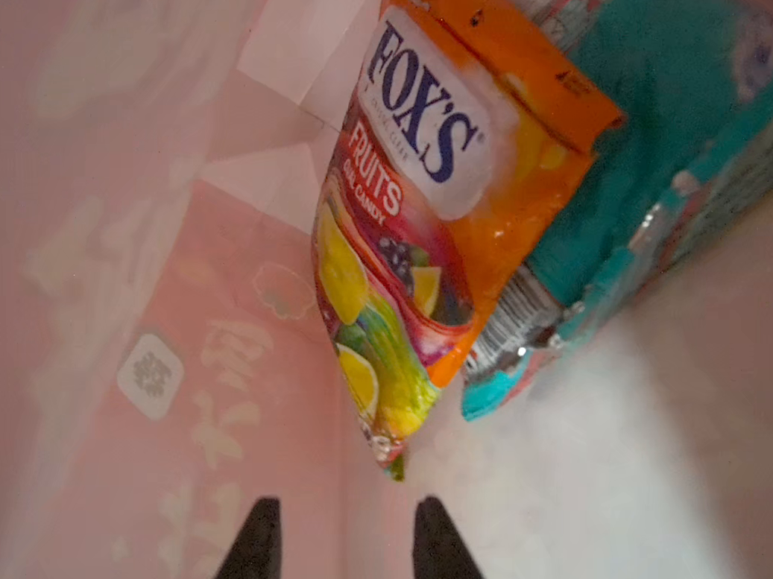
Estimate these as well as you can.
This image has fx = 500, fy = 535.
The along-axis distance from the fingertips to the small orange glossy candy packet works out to 0.088 m.
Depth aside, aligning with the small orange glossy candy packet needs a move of 0.041 m to the right and 0.047 m up.
